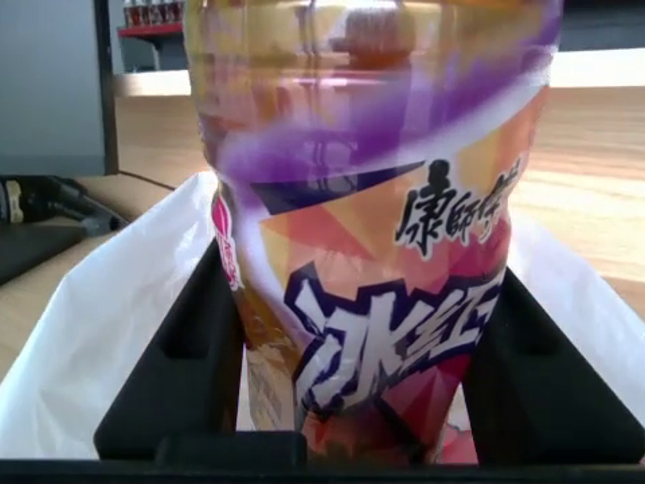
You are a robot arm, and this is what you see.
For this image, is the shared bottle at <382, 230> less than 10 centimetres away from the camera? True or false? True.
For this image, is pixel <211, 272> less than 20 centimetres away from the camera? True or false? True.
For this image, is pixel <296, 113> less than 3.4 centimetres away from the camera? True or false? False.
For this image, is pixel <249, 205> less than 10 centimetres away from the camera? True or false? True.
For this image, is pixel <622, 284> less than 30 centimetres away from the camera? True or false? False.
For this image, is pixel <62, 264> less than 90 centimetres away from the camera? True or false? True.
